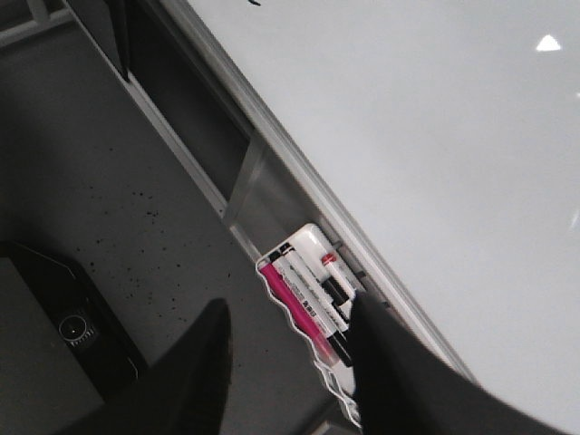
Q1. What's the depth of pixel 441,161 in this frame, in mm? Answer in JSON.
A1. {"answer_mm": 300}

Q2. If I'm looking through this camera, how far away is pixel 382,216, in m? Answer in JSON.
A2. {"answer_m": 0.335}

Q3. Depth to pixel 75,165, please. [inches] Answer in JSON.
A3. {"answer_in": 45.4}

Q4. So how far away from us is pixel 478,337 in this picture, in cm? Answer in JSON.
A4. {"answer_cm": 32.3}

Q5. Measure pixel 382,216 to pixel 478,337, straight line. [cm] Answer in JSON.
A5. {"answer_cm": 11.0}

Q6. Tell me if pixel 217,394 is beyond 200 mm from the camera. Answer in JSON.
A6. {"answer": false}

